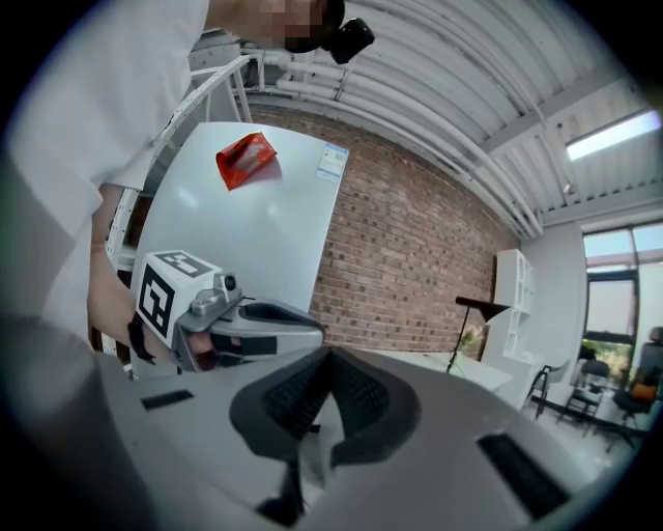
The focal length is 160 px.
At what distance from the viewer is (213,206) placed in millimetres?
305

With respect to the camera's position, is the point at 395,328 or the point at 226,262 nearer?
the point at 226,262

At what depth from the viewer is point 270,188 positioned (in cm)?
33.9

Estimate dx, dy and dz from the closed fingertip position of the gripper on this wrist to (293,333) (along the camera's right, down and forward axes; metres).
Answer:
(-0.027, 0.007, 0.019)

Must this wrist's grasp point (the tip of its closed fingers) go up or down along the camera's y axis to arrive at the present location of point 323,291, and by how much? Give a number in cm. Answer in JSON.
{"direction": "down", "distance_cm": 12.7}

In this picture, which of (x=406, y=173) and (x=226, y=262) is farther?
(x=406, y=173)

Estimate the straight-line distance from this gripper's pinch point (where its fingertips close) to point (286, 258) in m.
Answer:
0.261

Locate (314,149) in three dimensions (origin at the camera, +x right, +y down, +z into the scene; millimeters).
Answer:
(-51, -311, 374)

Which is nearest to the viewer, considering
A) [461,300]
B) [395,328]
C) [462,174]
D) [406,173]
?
[461,300]

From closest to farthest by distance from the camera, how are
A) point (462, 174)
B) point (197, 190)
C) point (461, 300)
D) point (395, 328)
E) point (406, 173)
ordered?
point (197, 190) < point (461, 300) < point (395, 328) < point (406, 173) < point (462, 174)

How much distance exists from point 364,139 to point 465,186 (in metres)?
1.319

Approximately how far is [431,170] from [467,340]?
4.962ft

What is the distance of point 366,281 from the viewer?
102.3 cm

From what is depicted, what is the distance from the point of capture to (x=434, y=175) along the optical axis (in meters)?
1.271

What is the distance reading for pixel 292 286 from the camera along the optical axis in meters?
0.341

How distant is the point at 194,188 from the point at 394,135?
5.322 ft

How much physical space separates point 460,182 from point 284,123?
1.905m

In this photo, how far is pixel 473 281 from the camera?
1291 millimetres

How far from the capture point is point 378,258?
105.6 centimetres

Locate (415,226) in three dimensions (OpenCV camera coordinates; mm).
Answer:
(665, -291, 1152)

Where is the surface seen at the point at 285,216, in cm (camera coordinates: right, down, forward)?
(-11.0, -10.8, 34.4)

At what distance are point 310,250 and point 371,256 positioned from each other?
2.487 feet

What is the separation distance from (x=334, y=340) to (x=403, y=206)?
43.78 inches

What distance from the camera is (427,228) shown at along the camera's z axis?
3.870 feet

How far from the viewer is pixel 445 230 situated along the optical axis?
1233mm

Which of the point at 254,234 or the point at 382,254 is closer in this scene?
the point at 254,234

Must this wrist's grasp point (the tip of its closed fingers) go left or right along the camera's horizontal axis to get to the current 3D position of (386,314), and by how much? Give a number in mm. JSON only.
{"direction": "right", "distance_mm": 387}
